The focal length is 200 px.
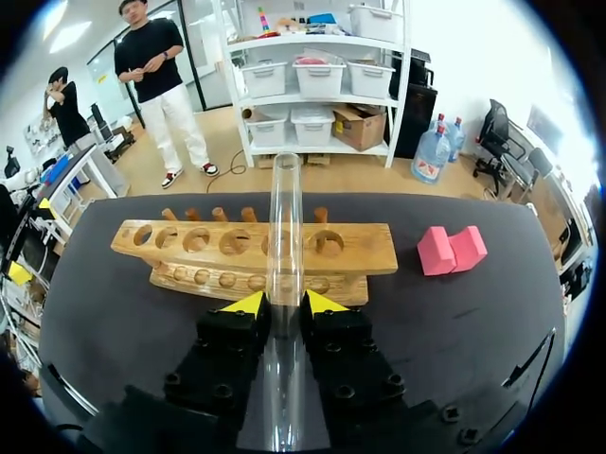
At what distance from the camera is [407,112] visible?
1.199m

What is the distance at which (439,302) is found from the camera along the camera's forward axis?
0.160m

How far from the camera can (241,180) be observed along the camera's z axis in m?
1.524

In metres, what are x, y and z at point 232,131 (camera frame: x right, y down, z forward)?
(-0.687, -1.038, 2.113)

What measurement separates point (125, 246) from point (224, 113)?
3044mm

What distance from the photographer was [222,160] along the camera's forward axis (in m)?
1.743

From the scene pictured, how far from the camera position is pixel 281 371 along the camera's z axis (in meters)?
0.083

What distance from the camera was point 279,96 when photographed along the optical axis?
1.104 metres

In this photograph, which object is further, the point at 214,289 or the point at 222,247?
the point at 214,289

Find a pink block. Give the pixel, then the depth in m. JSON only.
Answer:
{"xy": [448, 251], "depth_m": 0.159}

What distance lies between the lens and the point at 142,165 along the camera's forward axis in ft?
6.432

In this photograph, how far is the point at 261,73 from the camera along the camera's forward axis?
3.197 feet

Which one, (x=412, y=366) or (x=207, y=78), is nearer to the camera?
(x=412, y=366)

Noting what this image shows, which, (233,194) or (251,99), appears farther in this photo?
(251,99)

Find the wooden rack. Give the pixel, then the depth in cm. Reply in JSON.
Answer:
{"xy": [248, 244], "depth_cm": 12.9}

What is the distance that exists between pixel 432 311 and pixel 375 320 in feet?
0.223

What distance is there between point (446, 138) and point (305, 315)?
1.667 meters

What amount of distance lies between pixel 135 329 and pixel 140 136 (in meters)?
4.077

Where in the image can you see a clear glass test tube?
(285, 218)

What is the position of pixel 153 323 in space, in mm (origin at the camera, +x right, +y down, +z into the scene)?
(-156, 117, 165)
